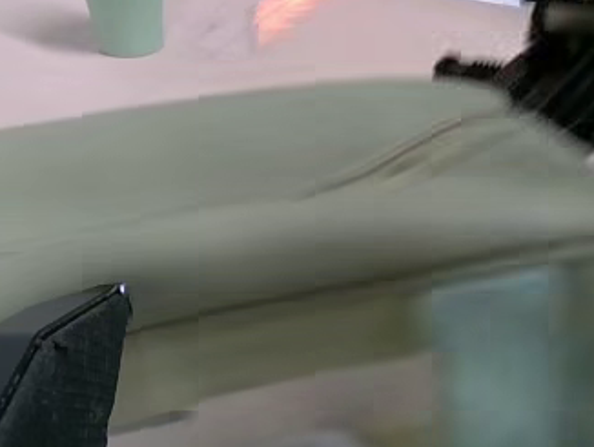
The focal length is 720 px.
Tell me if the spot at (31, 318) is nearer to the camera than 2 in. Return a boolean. False
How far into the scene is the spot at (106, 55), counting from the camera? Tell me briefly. Somewhere near 22.4 in.
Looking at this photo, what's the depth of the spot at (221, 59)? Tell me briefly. 22.4 in.
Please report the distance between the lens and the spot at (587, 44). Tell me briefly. About 8.7 in from the camera.
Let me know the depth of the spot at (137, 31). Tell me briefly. Approximately 22.0 in.
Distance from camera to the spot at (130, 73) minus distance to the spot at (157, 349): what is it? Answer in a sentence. I'd say 16.9 in.
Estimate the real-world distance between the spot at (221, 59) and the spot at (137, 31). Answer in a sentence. That's roughly 2.6 in.
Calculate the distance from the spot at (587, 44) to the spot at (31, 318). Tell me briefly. 7.6 in
